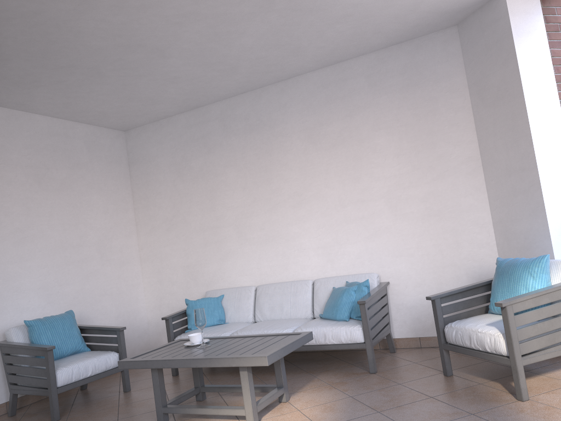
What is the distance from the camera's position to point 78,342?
4546 mm

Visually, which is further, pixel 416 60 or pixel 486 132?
pixel 416 60

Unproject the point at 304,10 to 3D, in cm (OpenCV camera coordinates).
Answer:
(19, -154, 375)

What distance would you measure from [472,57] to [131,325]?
4.71 m

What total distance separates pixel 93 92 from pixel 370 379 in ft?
12.2

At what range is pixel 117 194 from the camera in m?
6.02

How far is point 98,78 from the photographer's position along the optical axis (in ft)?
14.7

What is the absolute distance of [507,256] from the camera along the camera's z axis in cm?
419

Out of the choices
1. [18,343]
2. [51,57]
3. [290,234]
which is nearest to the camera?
[51,57]

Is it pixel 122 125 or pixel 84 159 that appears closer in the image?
pixel 84 159

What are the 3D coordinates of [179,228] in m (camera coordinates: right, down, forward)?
(-1.23, 0.22, 5.89)

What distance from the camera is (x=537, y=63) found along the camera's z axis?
154 inches

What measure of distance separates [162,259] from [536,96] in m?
4.36

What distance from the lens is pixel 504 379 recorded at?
336 cm

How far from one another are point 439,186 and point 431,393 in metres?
1.96

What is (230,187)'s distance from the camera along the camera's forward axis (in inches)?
219

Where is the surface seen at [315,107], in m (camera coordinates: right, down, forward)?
(0.36, -1.08, 5.08)

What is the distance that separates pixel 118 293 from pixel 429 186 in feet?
12.3

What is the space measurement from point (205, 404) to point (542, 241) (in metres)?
2.94

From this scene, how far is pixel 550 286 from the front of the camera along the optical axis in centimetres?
313

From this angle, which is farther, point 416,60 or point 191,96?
point 191,96

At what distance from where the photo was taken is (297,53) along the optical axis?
4566mm

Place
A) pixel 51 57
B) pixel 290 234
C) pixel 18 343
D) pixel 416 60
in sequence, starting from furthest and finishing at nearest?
pixel 290 234 > pixel 416 60 > pixel 18 343 > pixel 51 57
